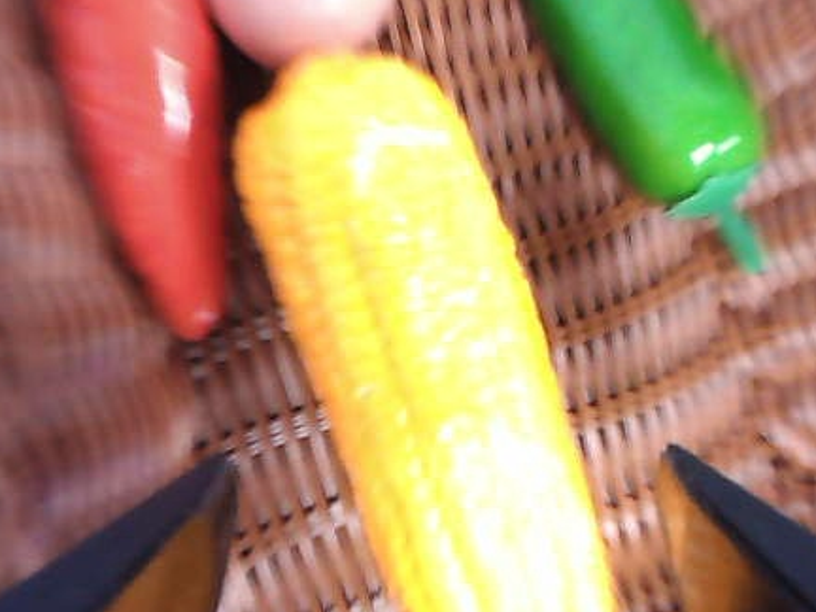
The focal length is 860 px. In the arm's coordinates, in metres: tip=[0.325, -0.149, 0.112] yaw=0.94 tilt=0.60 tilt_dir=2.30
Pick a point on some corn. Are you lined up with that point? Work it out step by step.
Corn: pixel (427, 401)
Where the gripper would land if lowered straight down: (432, 471)
Gap right in the picture: about -0.001 m
Gap up in the picture: about 0.012 m
Picture right, in the arm's axes = (cos(yaw), sin(yaw)) = (cos(0.94), sin(0.94)) = (0.590, 0.808)
Picture up, in the arm's axes = (-sin(yaw), cos(yaw)) = (-0.808, 0.590)
Move = gap right * picture right + gap up * picture up = -0.001 * (0.590, 0.808) + 0.012 * (-0.808, 0.590) = (-0.010, 0.006) m
Target = tip + move = (0.325, -0.149) + (-0.010, 0.006) = (0.315, -0.143) m
Length of the move = sqrt((-0.010)^2 + 0.006^2) = 0.012 m
Lined up (within 0.02 m)? 0.012 < 0.02, so yes
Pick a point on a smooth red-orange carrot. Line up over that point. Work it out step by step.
Smooth red-orange carrot: pixel (127, 59)
Where the gripper would land if lowered straight down: (432, 471)
Gap right in the picture: about -0.060 m
Gap up in the picture: about 0.079 m
Picture right, in the arm's axes = (cos(yaw), sin(yaw)) = (cos(0.94), sin(0.94)) = (0.590, 0.808)
Picture up, in the arm's axes = (-sin(yaw), cos(yaw)) = (-0.808, 0.590)
Move = gap right * picture right + gap up * picture up = -0.060 * (0.590, 0.808) + 0.079 * (-0.808, 0.590) = (-0.099, -0.002) m
Target = tip + move = (0.325, -0.149) + (-0.099, -0.002) = (0.226, -0.151) m
Length of the move = sqrt((-0.099)^2 + (-0.002)^2) = 0.099 m
Lined up to begin with (within 0.02 m)? 0.099 >= 0.02, so no
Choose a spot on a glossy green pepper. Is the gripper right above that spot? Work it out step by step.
Glossy green pepper: pixel (616, 12)
Where the gripper would land if lowered straight down: (432, 471)
Gap right in the picture: about 0.042 m
Gap up in the picture: about 0.099 m
Picture right, in the arm's axes = (cos(yaw), sin(yaw)) = (cos(0.94), sin(0.94)) = (0.590, 0.808)
Picture up, in the arm's axes = (-sin(yaw), cos(yaw)) = (-0.808, 0.590)
Move = gap right * picture right + gap up * picture up = 0.042 * (0.590, 0.808) + 0.099 * (-0.808, 0.590) = (-0.055, 0.092) m
Target = tip + move = (0.325, -0.149) + (-0.055, 0.092) = (0.270, -0.057) m
Length of the move = sqrt((-0.055)^2 + 0.092^2) = 0.107 m
Lined up (within 0.02 m)? 0.107 >= 0.02, so no
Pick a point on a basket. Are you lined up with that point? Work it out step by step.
Basket: pixel (813, 380)
Where the gripper would land if lowered straight down: (432, 471)
Gap right in the picture: about 0.093 m
Gap up in the picture: about 0.020 m
Picture right, in the arm's axes = (cos(yaw), sin(yaw)) = (cos(0.94), sin(0.94)) = (0.590, 0.808)
Picture up, in the arm's axes = (-sin(yaw), cos(yaw)) = (-0.808, 0.590)
Move = gap right * picture right + gap up * picture up = 0.093 * (0.590, 0.808) + 0.020 * (-0.808, 0.590) = (0.039, 0.087) m
Target = tip + move = (0.325, -0.149) + (0.039, 0.087) = (0.364, -0.062) m
Length of the move = sqrt(0.039^2 + 0.087^2) = 0.095 m
Lined up (within 0.02 m)? 0.095 >= 0.02, so no
